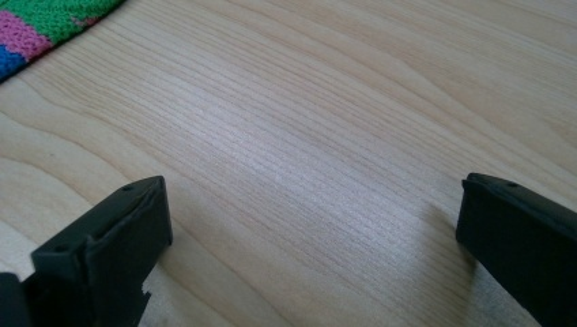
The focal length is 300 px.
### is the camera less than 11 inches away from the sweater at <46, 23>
yes

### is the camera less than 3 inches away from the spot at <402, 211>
no

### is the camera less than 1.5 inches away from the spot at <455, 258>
no

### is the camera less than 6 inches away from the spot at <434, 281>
yes

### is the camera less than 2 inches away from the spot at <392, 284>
no

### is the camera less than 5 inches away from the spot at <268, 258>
yes

